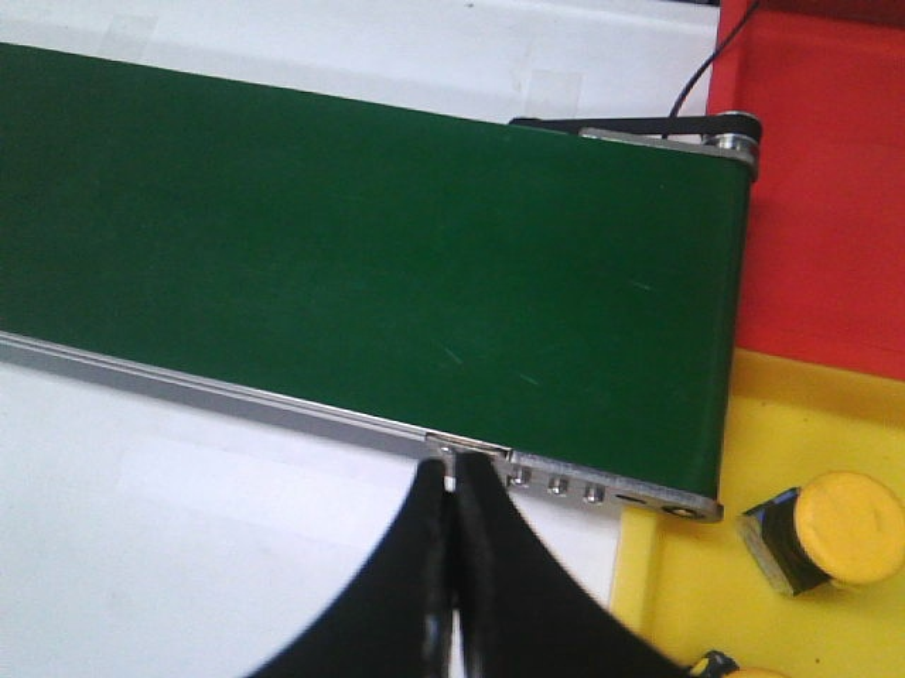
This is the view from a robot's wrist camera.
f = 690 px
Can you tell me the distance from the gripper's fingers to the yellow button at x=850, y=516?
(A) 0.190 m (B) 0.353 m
A
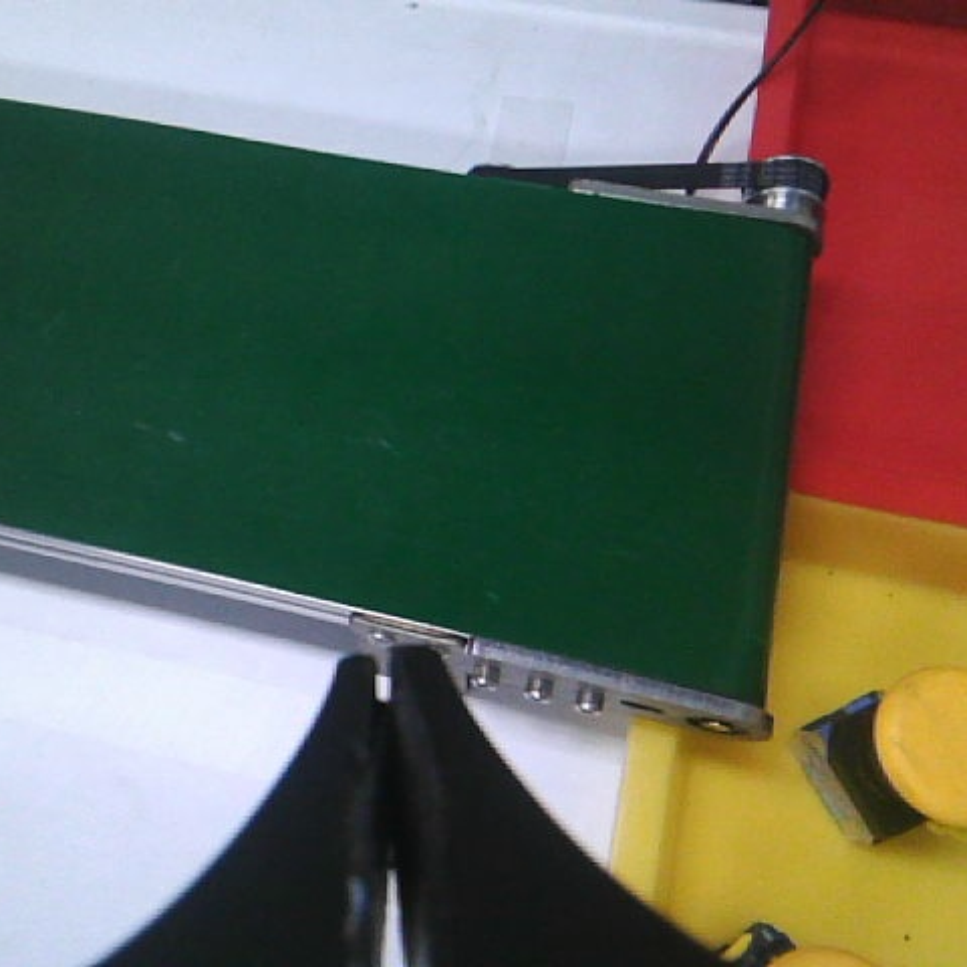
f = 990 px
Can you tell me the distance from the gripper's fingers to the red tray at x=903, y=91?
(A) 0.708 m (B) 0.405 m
B
